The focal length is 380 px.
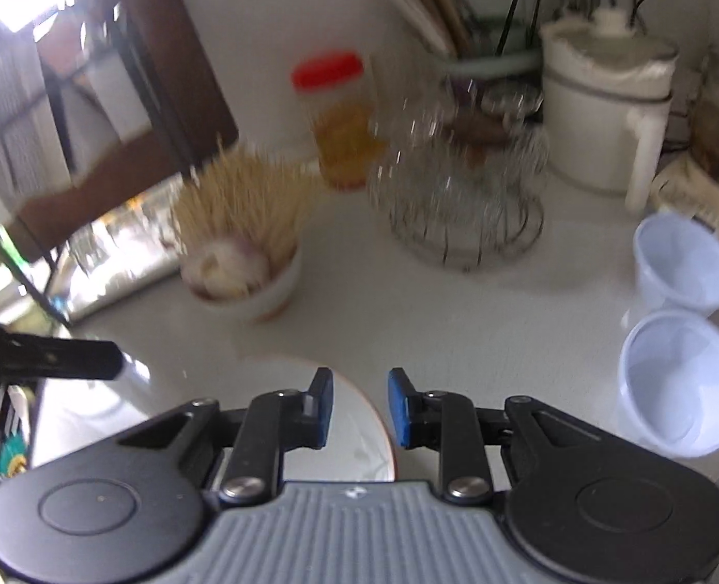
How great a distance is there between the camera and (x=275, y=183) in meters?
0.354

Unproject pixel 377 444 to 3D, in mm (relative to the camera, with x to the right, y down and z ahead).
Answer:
(11, 99, 234)

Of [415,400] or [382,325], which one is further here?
[382,325]

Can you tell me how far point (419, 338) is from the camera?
32.9 centimetres

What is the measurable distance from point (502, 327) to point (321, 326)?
0.166 metres

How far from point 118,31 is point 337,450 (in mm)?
430

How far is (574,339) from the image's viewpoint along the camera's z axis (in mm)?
290

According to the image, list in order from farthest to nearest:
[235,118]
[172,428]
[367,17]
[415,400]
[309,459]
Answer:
[235,118], [367,17], [309,459], [415,400], [172,428]

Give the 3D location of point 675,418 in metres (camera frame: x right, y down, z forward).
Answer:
(0.253, 0.103, 0.216)

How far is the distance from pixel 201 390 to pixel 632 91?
532 millimetres

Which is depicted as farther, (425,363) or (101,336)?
(101,336)

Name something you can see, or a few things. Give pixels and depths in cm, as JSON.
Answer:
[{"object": "bowls", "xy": [352, 446], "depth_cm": 25.8}, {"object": "white jug", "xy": [605, 121], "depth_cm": 32.1}]

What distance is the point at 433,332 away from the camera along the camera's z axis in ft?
1.079

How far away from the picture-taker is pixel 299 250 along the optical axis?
34.1 centimetres

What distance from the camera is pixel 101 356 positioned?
0.503ft

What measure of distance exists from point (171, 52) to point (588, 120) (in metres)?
0.487

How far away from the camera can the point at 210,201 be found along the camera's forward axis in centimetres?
34.7

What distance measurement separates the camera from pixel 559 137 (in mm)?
393
